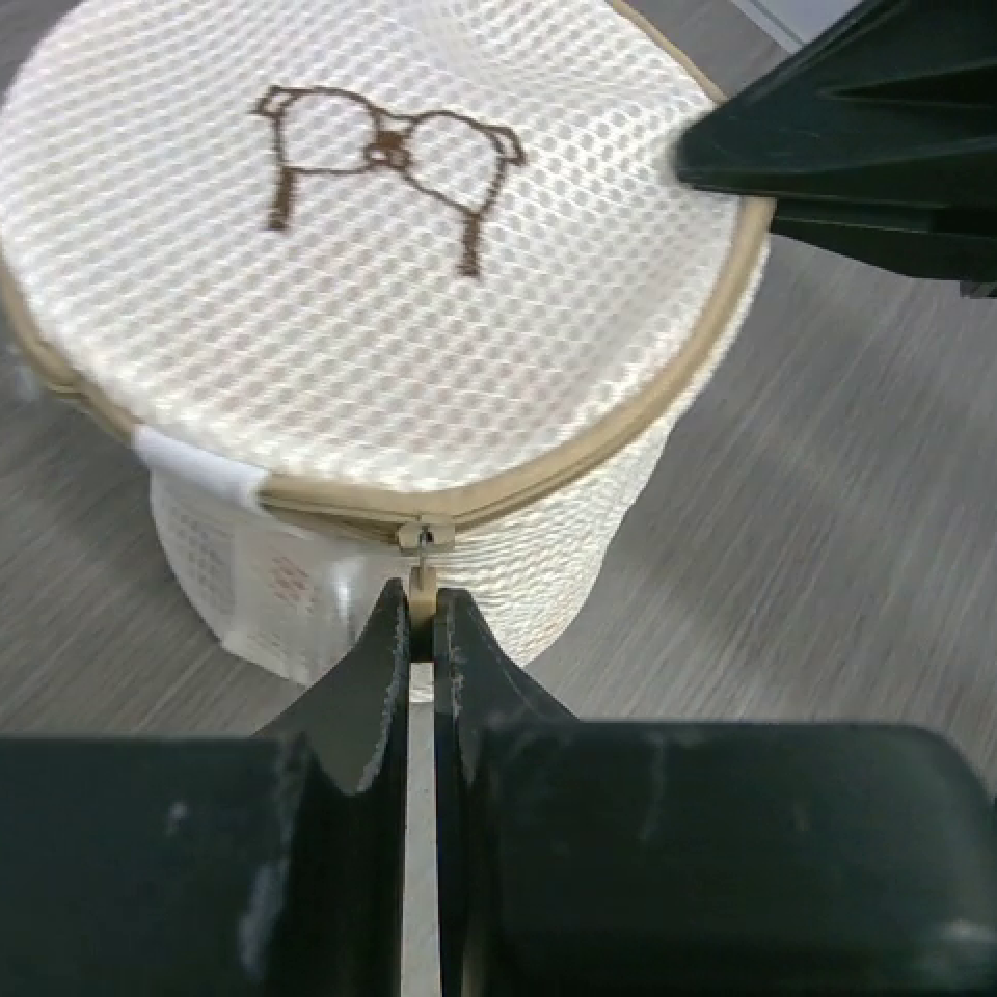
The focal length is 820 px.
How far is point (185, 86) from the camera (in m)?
0.169
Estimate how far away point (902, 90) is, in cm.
17.8
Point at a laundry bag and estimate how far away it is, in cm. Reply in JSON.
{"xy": [370, 260], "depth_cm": 16.3}
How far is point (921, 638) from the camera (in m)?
0.362
